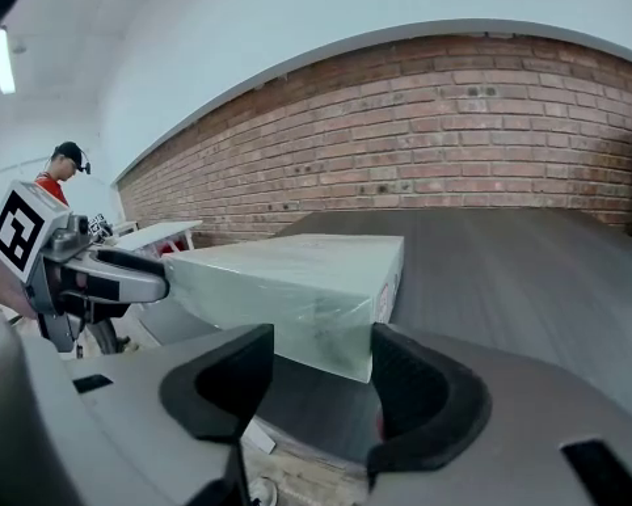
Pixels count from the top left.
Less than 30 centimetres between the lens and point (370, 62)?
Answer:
no
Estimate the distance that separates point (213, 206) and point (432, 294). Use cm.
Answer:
142.7 centimetres
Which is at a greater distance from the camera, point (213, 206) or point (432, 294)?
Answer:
point (213, 206)
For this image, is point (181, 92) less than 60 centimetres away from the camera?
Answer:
no
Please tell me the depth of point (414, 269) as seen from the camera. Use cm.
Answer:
36.4 centimetres
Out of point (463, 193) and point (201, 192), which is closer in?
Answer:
point (463, 193)
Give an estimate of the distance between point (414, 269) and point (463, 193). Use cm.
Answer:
52.2 centimetres
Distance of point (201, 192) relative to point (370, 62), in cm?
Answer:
134.4 centimetres
